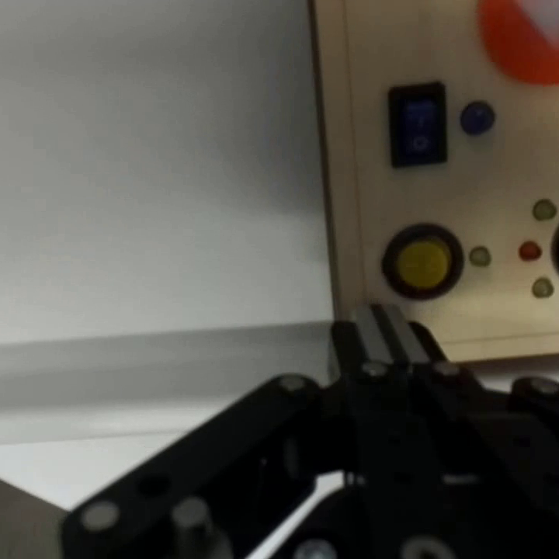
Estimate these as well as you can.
Query: Can you estimate how wide the dark rocker switch located at (x=419, y=123) actually is?
Result: 1.5 centimeters.
Query: How far off is the pale wooden board located at (x=503, y=310) from the round yellow button located at (x=424, y=264)?
Result: 2.9 centimeters.
Query: Give me the range from the camera to the round yellow button located at (x=424, y=264).
Result: 16.3 centimeters.
Query: What's the range from the camera to the dark rocker switch located at (x=419, y=123)?
Result: 15.2 centimeters.
